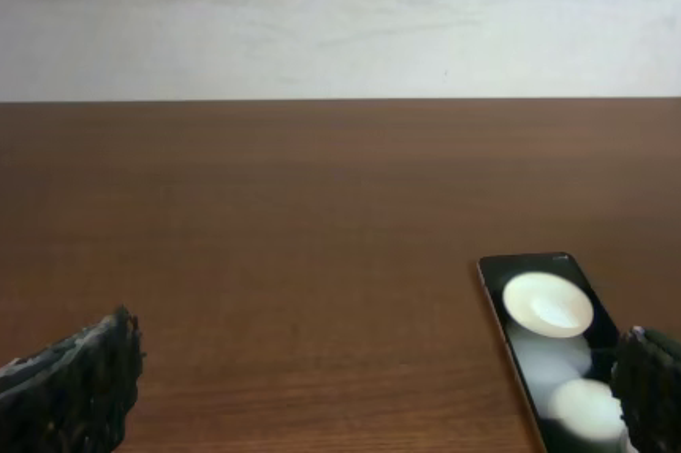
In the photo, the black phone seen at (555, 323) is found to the right of the gripper.
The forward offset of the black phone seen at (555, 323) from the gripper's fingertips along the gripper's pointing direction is one hundred sixty-nine millimetres.
